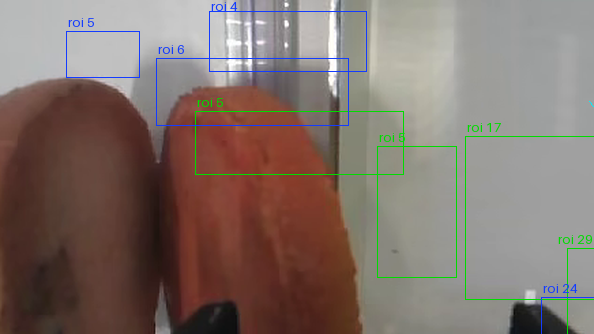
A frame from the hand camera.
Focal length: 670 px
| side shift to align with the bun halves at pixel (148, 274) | 6 centimeters left. |
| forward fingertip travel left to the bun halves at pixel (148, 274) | 6 centimeters. |
